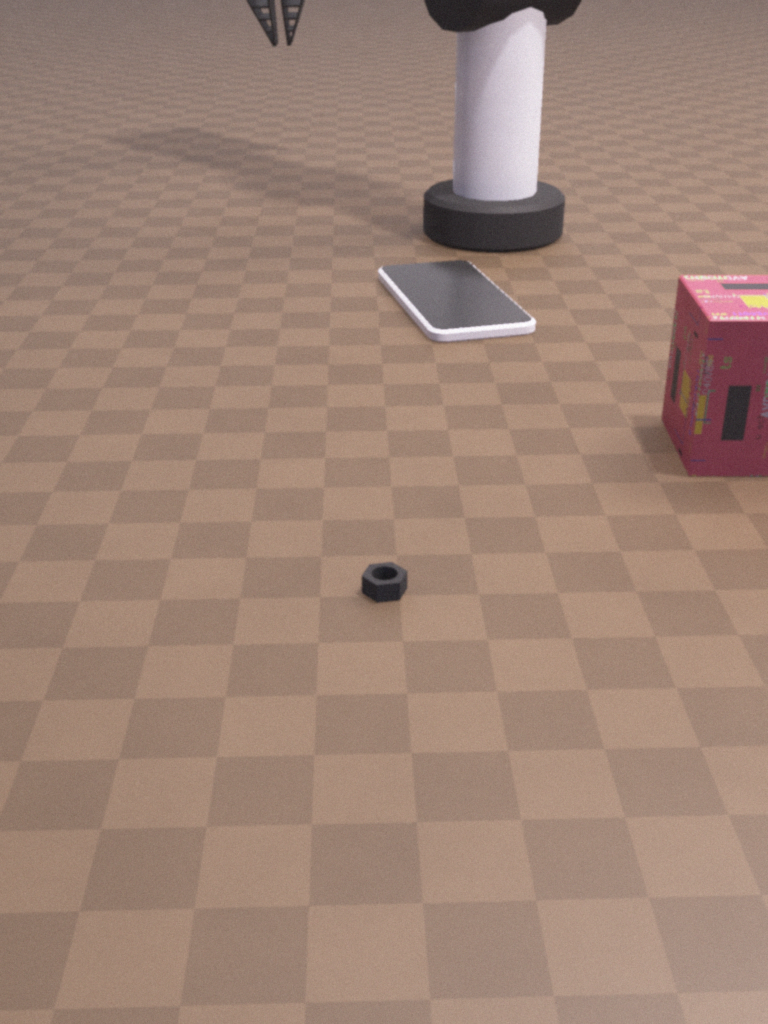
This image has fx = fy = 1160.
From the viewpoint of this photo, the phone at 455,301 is 75.6 centimetres away.
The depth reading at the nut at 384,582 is 45.2 centimetres.
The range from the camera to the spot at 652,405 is 62.6 centimetres.
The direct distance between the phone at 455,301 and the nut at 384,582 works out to 34.9 centimetres.
